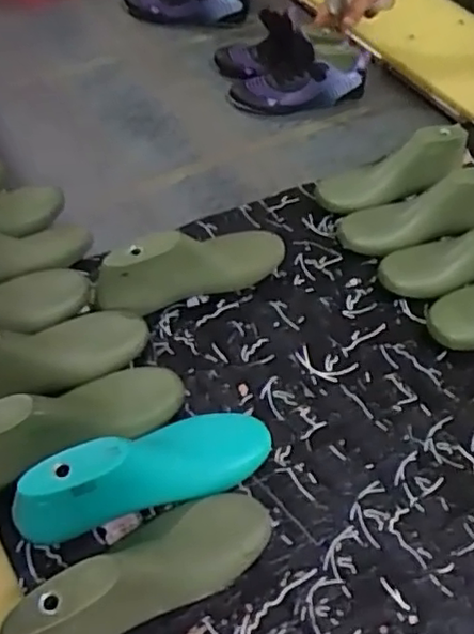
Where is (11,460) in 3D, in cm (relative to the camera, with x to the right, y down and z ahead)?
(-19.8, 12.6, 61.3)

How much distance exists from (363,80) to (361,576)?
2.809 feet

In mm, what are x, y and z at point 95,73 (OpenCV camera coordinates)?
(-251, -433, 1218)

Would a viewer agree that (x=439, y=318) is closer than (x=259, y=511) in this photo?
No

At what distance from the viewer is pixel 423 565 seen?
2.101ft

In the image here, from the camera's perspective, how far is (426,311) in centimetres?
81.0

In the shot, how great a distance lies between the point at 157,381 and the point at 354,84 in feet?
2.347

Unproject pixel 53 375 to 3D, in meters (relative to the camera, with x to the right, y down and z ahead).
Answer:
(-0.183, 0.059, 0.696)

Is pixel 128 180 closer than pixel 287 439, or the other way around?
pixel 287 439

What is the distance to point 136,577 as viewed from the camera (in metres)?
0.553

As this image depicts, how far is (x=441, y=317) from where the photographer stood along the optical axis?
80.4cm

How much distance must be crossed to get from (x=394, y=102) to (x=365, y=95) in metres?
0.062

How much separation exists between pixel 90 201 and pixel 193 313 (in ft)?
1.061

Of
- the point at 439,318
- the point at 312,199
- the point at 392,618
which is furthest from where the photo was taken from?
the point at 312,199

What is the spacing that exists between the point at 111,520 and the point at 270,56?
87.9 cm

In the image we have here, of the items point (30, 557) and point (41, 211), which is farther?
point (41, 211)

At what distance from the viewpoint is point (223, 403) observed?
2.414 feet

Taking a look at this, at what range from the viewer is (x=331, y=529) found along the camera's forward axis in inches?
25.91

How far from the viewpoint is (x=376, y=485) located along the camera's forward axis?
0.688 m

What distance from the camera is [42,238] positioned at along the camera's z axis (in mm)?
830

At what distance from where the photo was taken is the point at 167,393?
0.706 metres

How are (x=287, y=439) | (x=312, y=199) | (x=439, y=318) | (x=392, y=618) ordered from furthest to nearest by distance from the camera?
(x=312, y=199) → (x=439, y=318) → (x=287, y=439) → (x=392, y=618)

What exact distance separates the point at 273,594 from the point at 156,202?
620 mm
